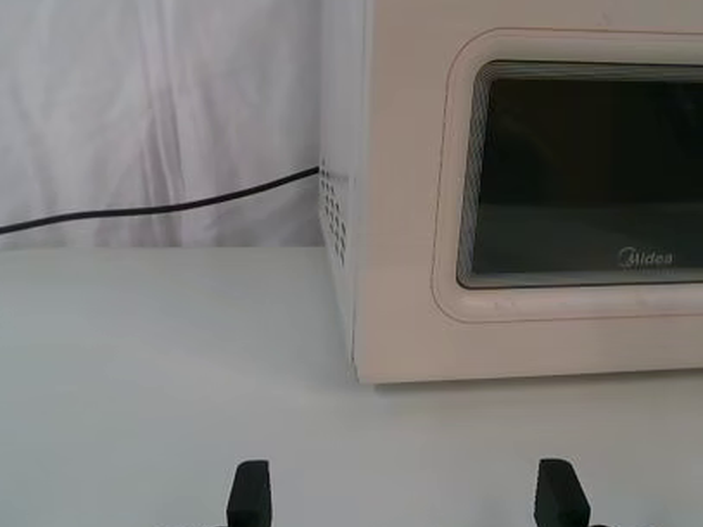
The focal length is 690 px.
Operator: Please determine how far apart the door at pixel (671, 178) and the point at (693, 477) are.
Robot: ~15.9 centimetres
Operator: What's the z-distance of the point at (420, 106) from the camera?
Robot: ~32.9 centimetres
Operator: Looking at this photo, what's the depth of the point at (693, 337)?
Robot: ~41.0 centimetres
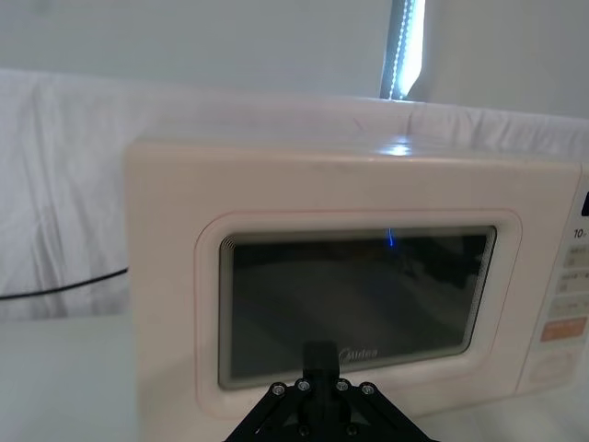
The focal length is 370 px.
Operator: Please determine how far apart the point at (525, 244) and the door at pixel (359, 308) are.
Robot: ~15.2 centimetres
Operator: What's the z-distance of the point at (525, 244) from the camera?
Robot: ~30.3 centimetres
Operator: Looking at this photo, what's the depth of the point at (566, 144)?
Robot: ~70.3 centimetres
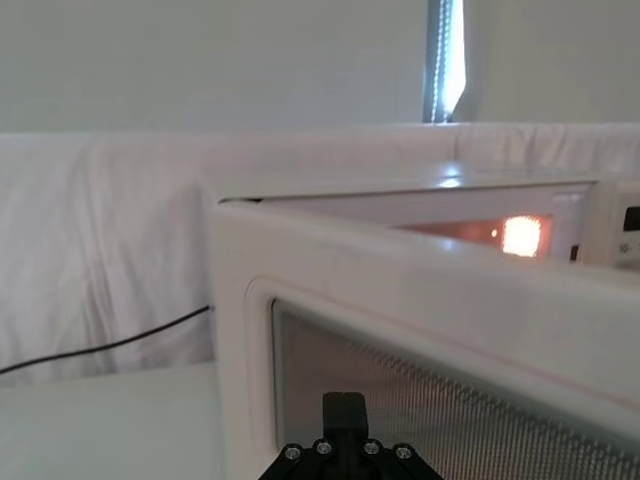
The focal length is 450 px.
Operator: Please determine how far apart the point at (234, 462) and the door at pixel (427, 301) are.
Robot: ~24.6 centimetres
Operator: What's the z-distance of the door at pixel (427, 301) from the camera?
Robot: ~19.7 centimetres
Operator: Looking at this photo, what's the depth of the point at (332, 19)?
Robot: ~83.7 centimetres
